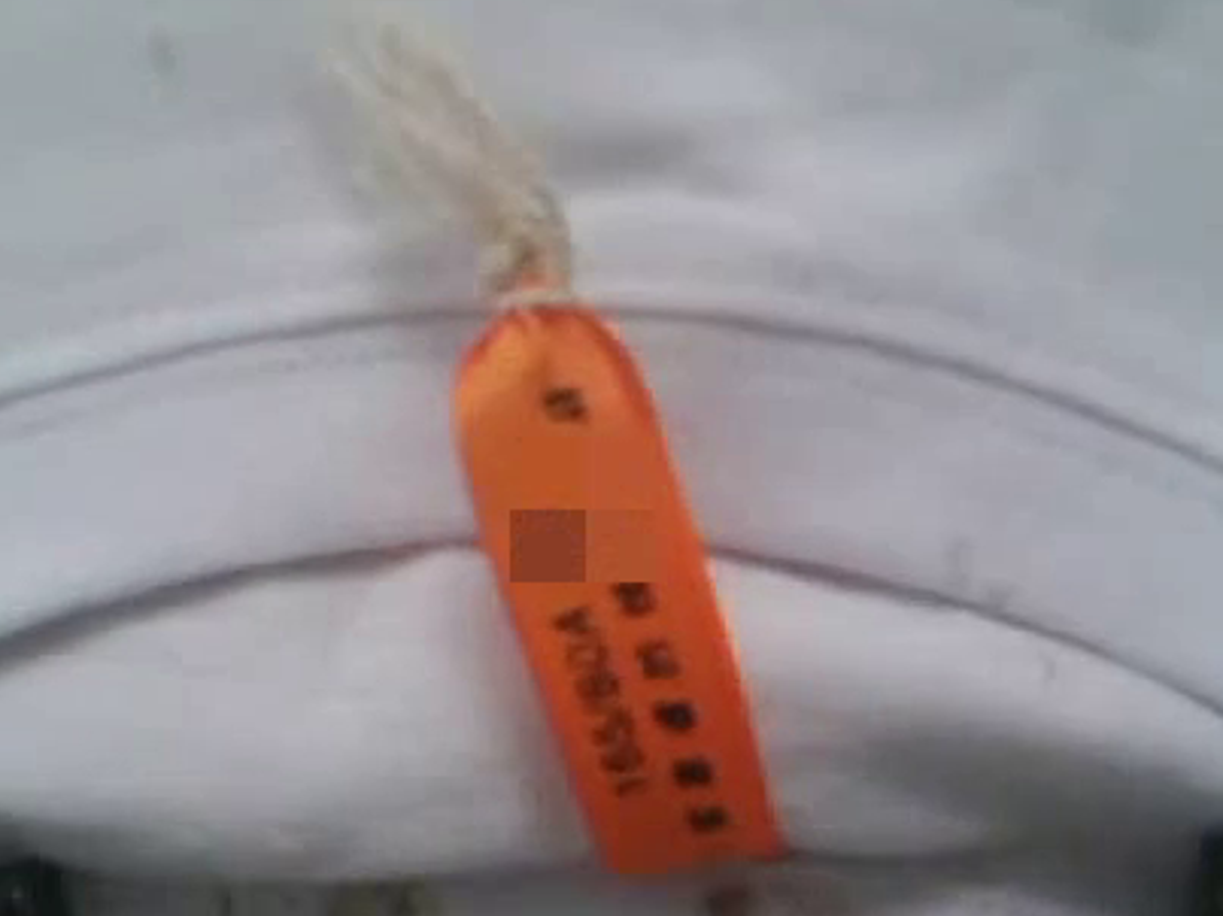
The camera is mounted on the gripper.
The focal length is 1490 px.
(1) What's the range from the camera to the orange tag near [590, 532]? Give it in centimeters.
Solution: Approximately 10.0 centimeters
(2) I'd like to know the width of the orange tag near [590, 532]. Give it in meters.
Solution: Approximately 0.013 meters
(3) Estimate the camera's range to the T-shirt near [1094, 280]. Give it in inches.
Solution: Approximately 4.5 inches
